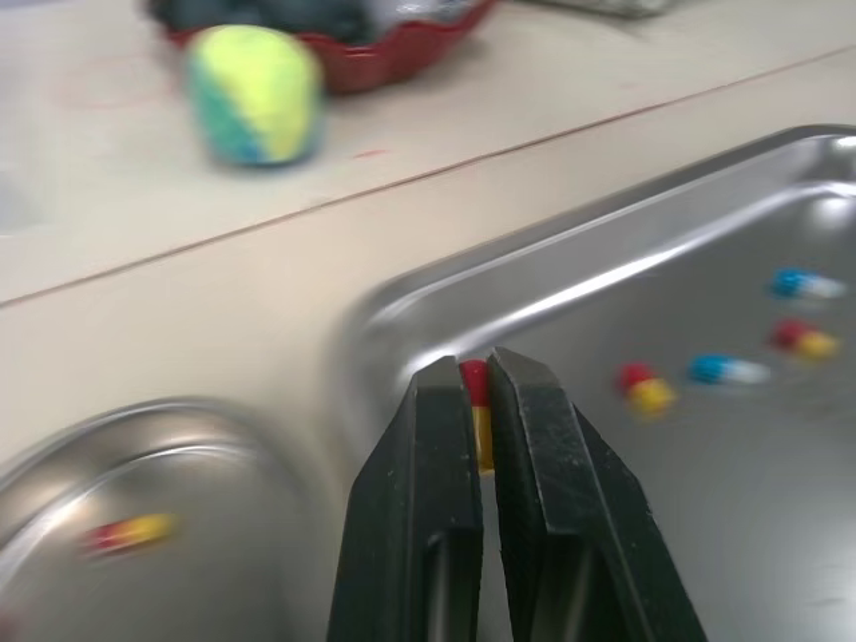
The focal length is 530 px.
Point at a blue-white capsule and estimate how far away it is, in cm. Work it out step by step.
Position in the image: (712, 368)
Opposite edges: (689, 368), (769, 371)
Apparent size = sqrt((769 - 689)^2 + (371 - 368)^2) = 80 px
Real size: about 3.0 cm
Distance from the camera = focal length * real size / apparent size = 530 * 3.0 / 80 = 19.9 cm
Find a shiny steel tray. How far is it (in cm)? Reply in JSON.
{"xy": [652, 274], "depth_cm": 22.9}
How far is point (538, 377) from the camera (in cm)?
8.3
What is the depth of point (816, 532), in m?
0.155
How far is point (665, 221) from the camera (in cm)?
23.8
